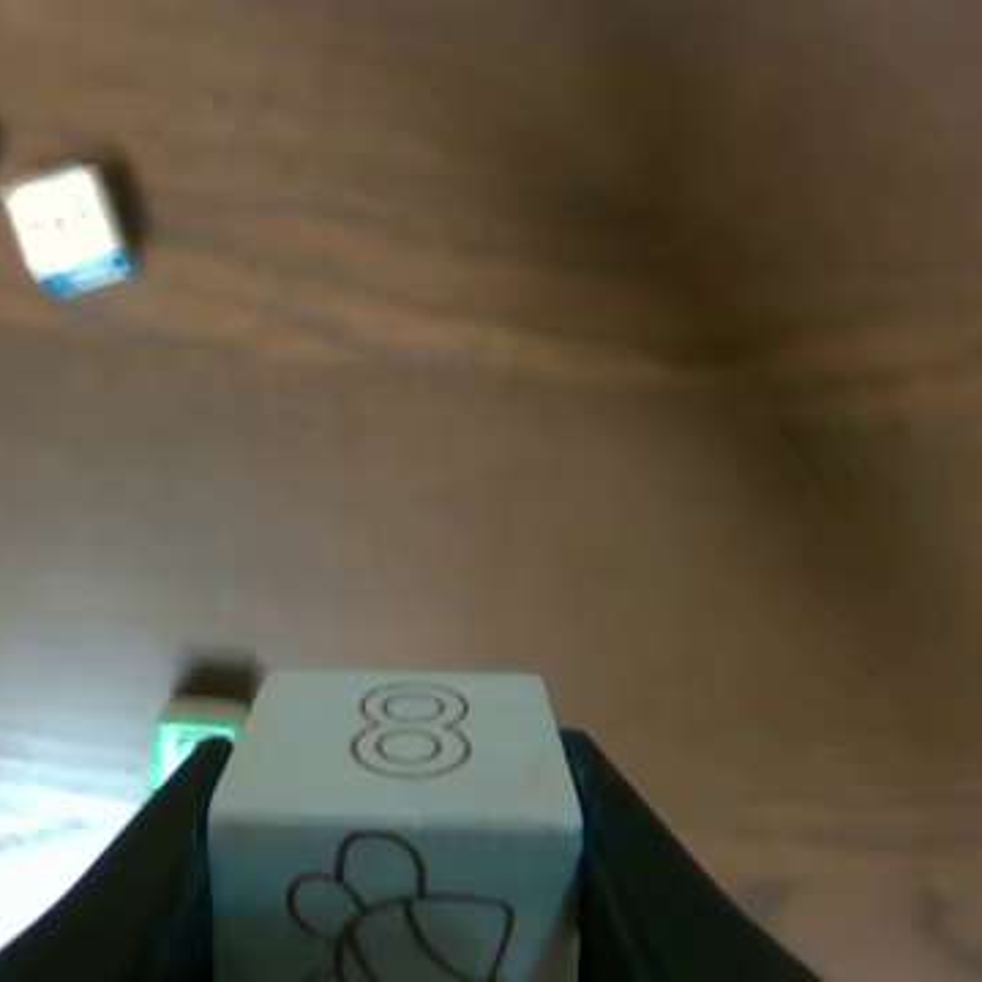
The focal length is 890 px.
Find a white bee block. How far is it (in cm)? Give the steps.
Location: (396, 808)
Endpoints: (208, 826), (582, 826)
Size in the image = 582 - 208 = 374 px
Real size ~ 3.1 cm
Depth = focal length * real size / size in the image = 890 * 3.1 / 374 = 7.4 cm
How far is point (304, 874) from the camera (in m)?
0.075
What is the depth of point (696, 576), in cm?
34.1
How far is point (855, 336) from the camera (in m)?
0.350
